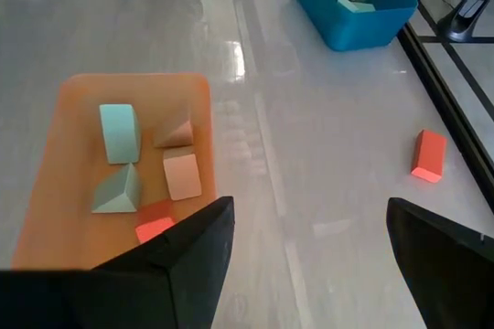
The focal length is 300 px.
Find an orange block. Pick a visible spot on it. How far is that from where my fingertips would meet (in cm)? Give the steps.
Where the fingertips would meet: pixel (308, 216), depth ~ 10.9 cm
Orange block: pixel (430, 146), depth ~ 35.0 cm
Forward = object depth - fingertip depth = 35.0 - 10.9 = 24.1 cm
Right of the fingertips ~ 16.7 cm
Down from the fingertips ~ -4.1 cm
Distance = sqrt(forward**2 + right**2 + down**2) = sqrt(24.1**2 + 16.7**2 + (-4.1)**2) = 29.6 cm
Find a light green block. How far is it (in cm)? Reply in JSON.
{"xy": [121, 129], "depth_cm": 28.8}
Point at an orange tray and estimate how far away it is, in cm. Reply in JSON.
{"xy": [72, 238], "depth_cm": 24.9}
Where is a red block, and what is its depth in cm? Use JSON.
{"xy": [155, 214], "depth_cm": 25.7}
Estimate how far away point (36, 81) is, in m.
0.34
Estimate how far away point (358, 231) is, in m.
0.30
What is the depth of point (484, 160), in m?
0.35
